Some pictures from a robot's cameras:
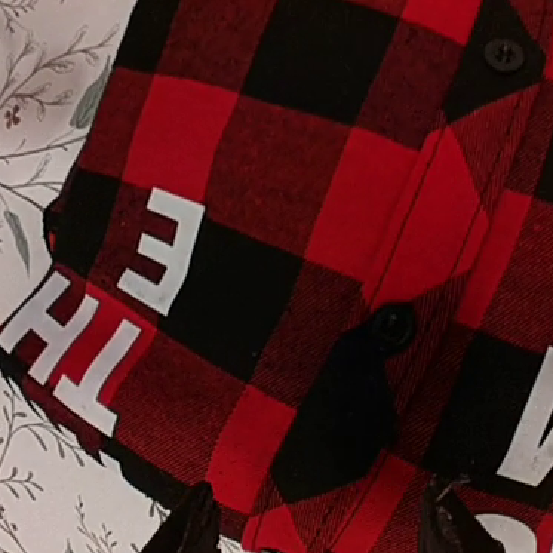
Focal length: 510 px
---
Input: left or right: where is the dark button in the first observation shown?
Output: Right.
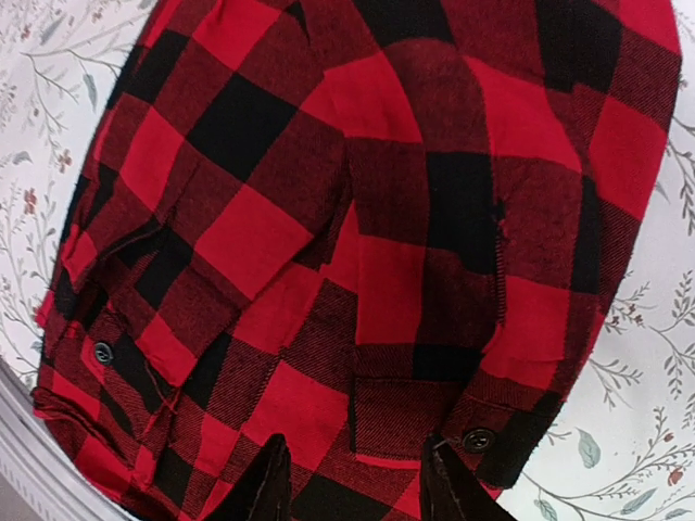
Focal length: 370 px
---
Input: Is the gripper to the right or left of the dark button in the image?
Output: Left.
